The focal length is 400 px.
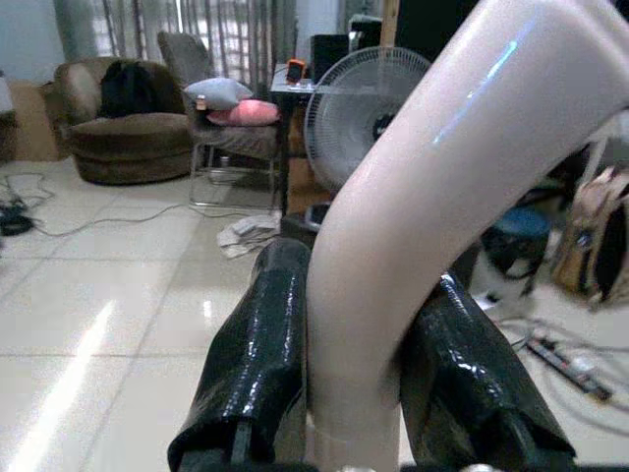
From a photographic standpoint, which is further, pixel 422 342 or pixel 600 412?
pixel 600 412

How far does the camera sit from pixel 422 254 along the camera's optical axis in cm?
6.2

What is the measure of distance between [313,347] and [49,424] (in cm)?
109.3

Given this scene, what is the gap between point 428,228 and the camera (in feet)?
0.198

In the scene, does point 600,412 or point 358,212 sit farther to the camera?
point 600,412

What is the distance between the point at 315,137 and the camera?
104.3cm

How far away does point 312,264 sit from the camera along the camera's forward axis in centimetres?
7.3

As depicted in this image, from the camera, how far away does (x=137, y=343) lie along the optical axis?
1.107 metres

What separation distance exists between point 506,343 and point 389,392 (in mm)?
24

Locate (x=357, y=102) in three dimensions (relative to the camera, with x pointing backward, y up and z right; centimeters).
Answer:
(-102.7, 33.4, 11.0)

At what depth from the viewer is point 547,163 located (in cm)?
6.4

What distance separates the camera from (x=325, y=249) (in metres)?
0.068

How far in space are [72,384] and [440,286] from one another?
1160 mm

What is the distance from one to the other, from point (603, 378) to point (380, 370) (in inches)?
50.87

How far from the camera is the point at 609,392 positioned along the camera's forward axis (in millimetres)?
1010

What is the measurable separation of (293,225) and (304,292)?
1.124 metres

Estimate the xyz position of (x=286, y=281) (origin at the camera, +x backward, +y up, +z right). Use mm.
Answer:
(-72, -9, -5)

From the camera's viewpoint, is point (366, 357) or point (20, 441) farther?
point (20, 441)

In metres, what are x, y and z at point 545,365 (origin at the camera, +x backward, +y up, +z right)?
(-1.091, -0.363, 0.634)

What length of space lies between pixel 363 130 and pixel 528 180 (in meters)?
1.018

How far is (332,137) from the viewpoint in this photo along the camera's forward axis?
104.4cm
